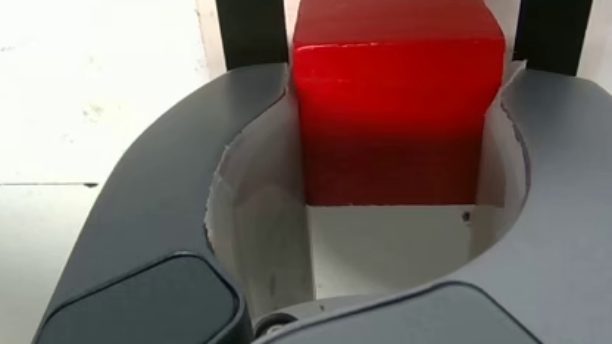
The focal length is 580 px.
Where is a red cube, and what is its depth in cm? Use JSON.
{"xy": [397, 56], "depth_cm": 10.8}
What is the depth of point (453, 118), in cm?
11.2
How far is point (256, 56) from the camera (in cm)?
16.1
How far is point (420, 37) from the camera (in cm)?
10.7
